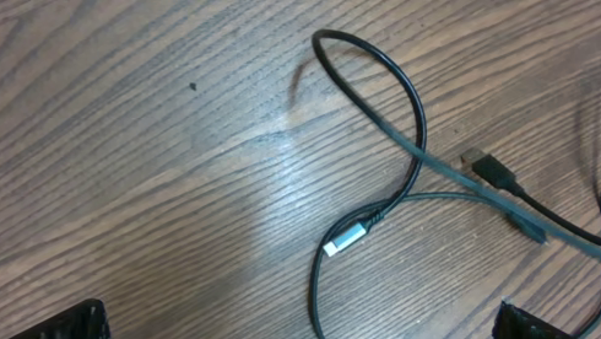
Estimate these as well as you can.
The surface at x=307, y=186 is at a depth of 10 inches.
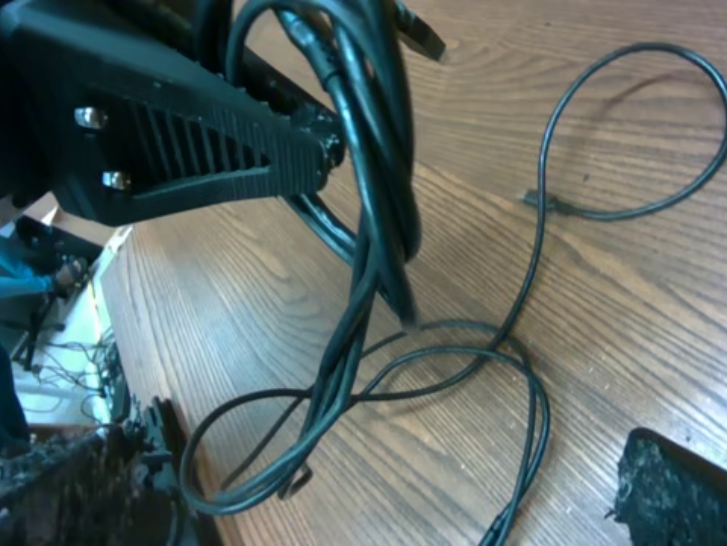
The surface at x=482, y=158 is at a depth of 15 inches.
